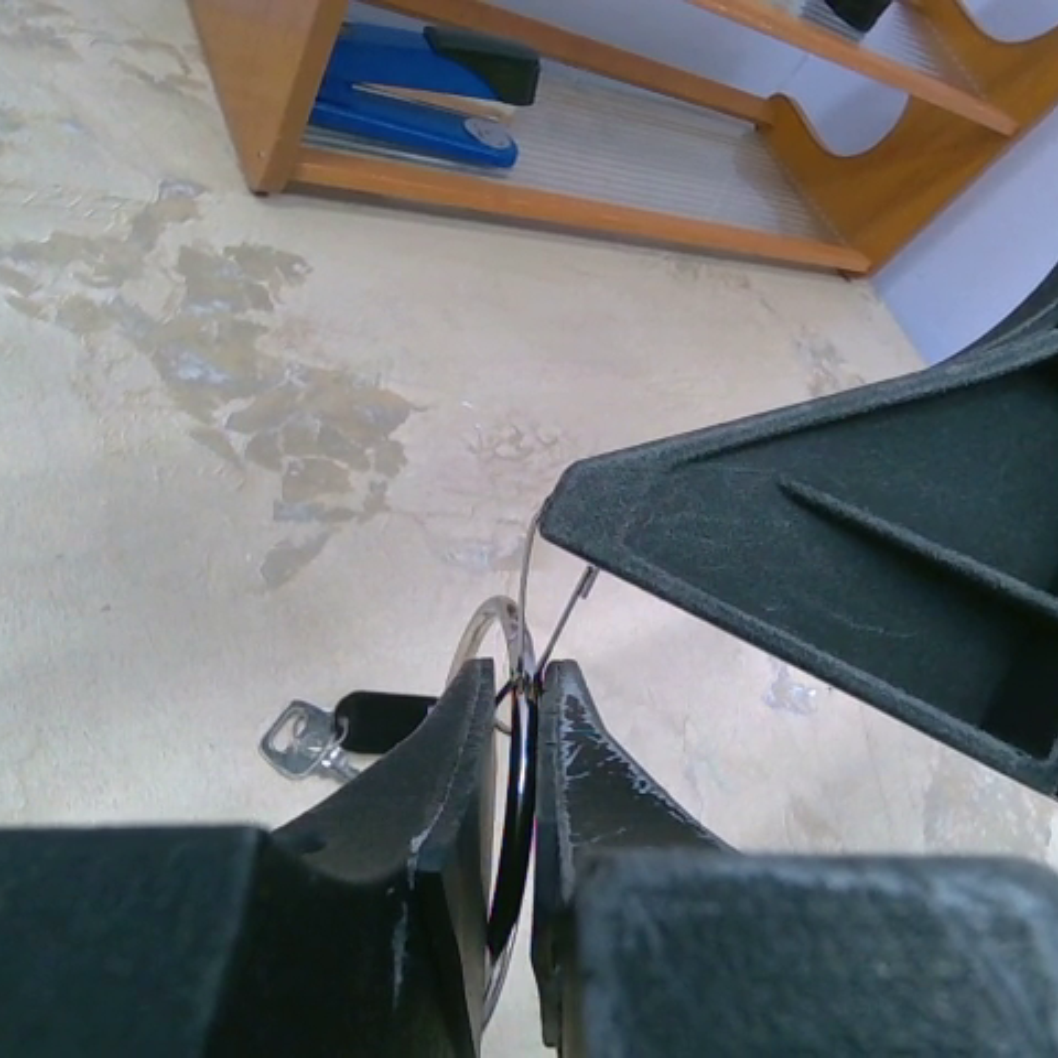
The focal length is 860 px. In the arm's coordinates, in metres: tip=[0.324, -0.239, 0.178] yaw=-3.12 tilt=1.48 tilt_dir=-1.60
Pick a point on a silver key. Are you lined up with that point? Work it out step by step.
Silver key: pixel (303, 743)
Where the gripper would land if lowered straight down: (523, 680)
Offset right in the image ≈ -0.004 m
Offset up in the image ≈ 0.048 m (as if seen from straight overhead; perspective puts the point's pixel below the landing spot)
Image right, in the arm's axes = (cos(yaw), sin(yaw)) = (cos(-3.12), sin(-3.12)) = (-1.000, -0.022)
Image up, in the arm's axes = (-sin(yaw), cos(yaw)) = (0.022, -1.000)
Move = offset right × image right + offset up × image up = -0.004 × (-1.000, -0.022) + 0.048 × (0.022, -1.000) = (0.005, -0.048) m
New position = tip + move = (0.324, -0.239) + (0.005, -0.048) = (0.329, -0.287) m
Distance to move = √(0.005² + (-0.048)²) = 0.048 m
Lined up (within 0.02 m)? 0.048 ≥ 0.02, so no
